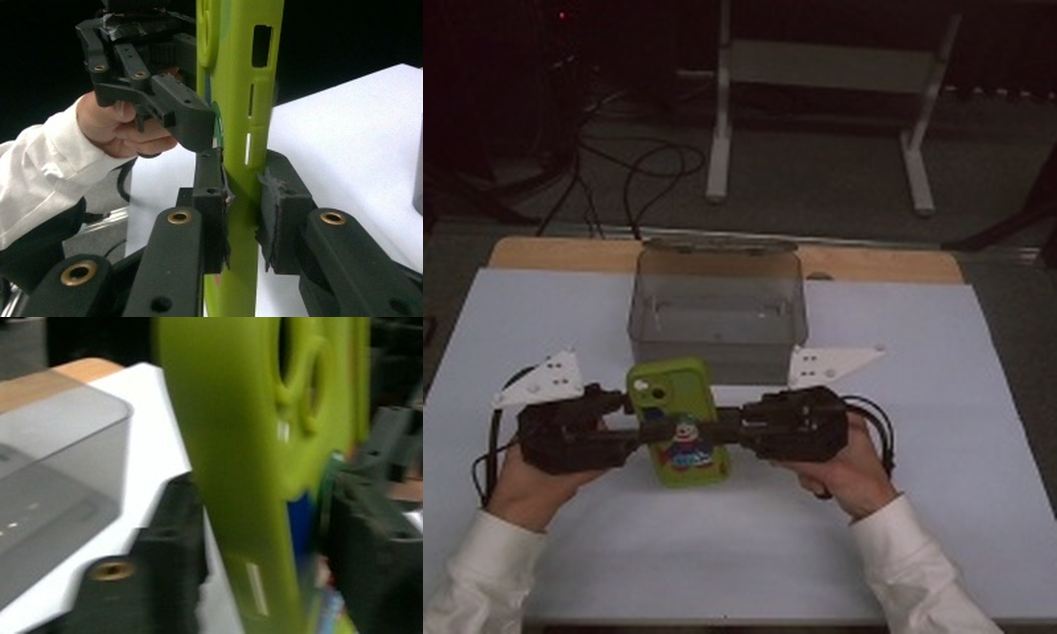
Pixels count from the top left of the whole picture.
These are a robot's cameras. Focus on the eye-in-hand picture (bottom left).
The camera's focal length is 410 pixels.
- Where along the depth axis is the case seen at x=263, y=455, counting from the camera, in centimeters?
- 8.0 cm
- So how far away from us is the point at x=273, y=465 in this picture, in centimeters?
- 8.2 cm
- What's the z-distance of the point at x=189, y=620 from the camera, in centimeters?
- 8.2 cm
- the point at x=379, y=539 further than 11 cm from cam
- No
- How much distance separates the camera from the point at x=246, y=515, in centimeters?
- 8.8 cm
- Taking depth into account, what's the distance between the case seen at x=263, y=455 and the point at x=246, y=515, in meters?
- 0.015 m
